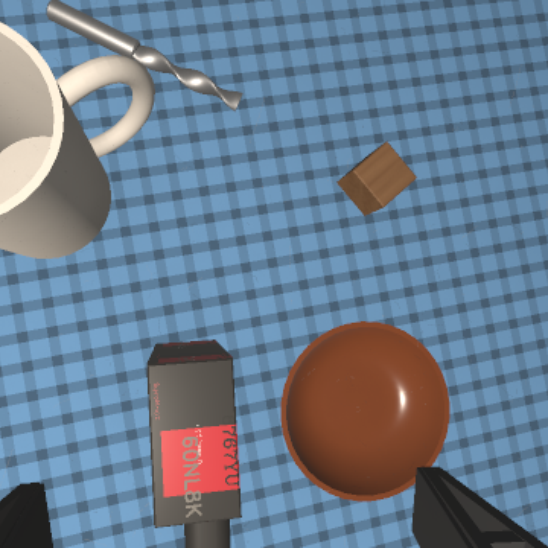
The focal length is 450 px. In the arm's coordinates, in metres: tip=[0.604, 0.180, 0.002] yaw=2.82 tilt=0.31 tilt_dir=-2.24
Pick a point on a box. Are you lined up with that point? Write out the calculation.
Box: pixel (192, 434)
Going straight down, the gripper lands at: (209, 421)
Gap right in the image ≈ -0.007 m
Gap up in the image ≈ -0.004 m
Image right, in the arm's axes = (cos(yaw), sin(yaw)) = (cos(2.82), sin(2.82)) = (-0.949, 0.316)
Image up, in the arm's axes = (-sin(yaw), cos(yaw)) = (-0.316, -0.949)
Move = gap right × image right + gap up × image up = -0.007 × (-0.949, 0.316) + (-0.004) × (-0.316, -0.949) = (0.008, 0.002) m
Goal = tip + move = (0.604, 0.180) + (0.008, 0.002) = (0.612, 0.182) m
Distance to move = √(0.008² + 0.002²) = 0.008 m
Lined up (within 0.02 m)? 0.008 < 0.02, so yes
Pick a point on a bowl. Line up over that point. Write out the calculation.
Bowl: pixel (364, 411)
Going straight down, the gripper lands at: (209, 421)
Gap right in the image ≈ 0.095 m
Gap up in the image ≈ -0.021 m (measured in the arm's xy plane; from this camera angle, the point appears above the landing spot)
Image right, in the arm's axes = (cos(yaw), sin(yaw)) = (cos(2.82), sin(2.82)) = (-0.949, 0.316)
Image up, in the arm's axes = (-sin(yaw), cos(yaw)) = (-0.316, -0.949)
Move = gap right × image right + gap up × image up = 0.095 × (-0.949, 0.316) + (-0.021) × (-0.316, -0.949) = (-0.084, 0.050) m
Goal = tip + move = (0.604, 0.180) + (-0.084, 0.050) = (0.520, 0.230) m
Distance to move = √((-0.084)² + 0.050²) = 0.098 m
Lined up before moving (within 0.02 m)? 0.098 ≥ 0.02, so no
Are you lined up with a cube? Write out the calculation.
Cube: pixel (376, 180)
Going straight down, the gripper lands at: (209, 421)
Gap right in the image ≈ 0.098 m
Gap up in the image ≈ 0.108 m
Image right, in the arm's axes = (cos(yaw), sin(yaw)) = (cos(2.82), sin(2.82)) = (-0.949, 0.316)
Image up, in the arm's axes = (-sin(yaw), cos(yaw)) = (-0.316, -0.949)
Move = gap right × image right + gap up × image up = 0.098 × (-0.949, 0.316) + 0.108 × (-0.316, -0.949) = (-0.127, -0.072) m
Goal = tip + move = (0.604, 0.180) + (-0.127, -0.072) = (0.477, 0.108) m
Distance to move = √((-0.127)² + (-0.072)²) = 0.146 m
Lined up (within 0.02 m)? 0.146 ≥ 0.02, so no
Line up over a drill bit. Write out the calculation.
Drill bit: pixel (136, 50)
Going straight down, the gripper lands at: (209, 421)
Gap right in the image ≈ -0.030 m
Gap up in the image ≈ 0.186 m
Image right, in the arm's axes = (cos(yaw), sin(yaw)) = (cos(2.82), sin(2.82)) = (-0.949, 0.316)
Image up, in the arm's axes = (-sin(yaw), cos(yaw)) = (-0.316, -0.949)
Move = gap right × image right + gap up × image up = -0.030 × (-0.949, 0.316) + 0.186 × (-0.316, -0.949) = (-0.030, -0.186) m
Goal = tip + move = (0.604, 0.180) + (-0.030, -0.186) = (0.574, -0.006) m
Distance to move = √((-0.030)² + (-0.186)²) = 0.188 m
Lined up before moving (within 0.02 m)? 0.188 ≥ 0.02, so no
